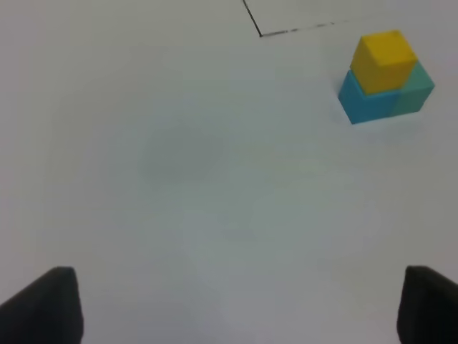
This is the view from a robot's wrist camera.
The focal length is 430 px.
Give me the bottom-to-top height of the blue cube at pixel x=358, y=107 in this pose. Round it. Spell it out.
three centimetres

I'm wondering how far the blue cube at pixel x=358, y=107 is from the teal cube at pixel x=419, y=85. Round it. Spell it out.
six centimetres

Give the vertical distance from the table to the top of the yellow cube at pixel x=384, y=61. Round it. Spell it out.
eight centimetres

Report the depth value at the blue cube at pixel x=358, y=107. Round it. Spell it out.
forty-four centimetres

